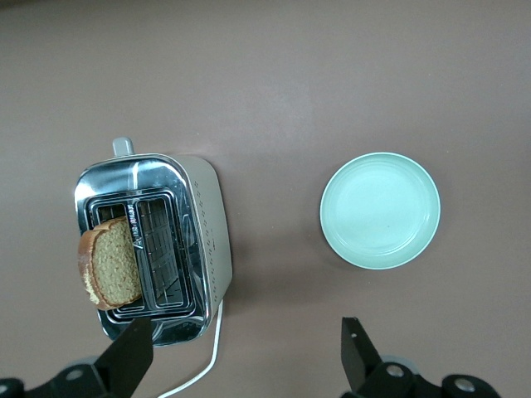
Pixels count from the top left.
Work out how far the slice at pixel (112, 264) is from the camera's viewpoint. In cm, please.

38.6 centimeters

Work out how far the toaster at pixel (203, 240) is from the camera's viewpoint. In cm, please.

41.2 centimeters

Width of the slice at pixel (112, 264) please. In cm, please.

7.2 centimeters

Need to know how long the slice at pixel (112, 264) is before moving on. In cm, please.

10.2 centimeters

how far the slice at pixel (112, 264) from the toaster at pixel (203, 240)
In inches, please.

4.4 inches

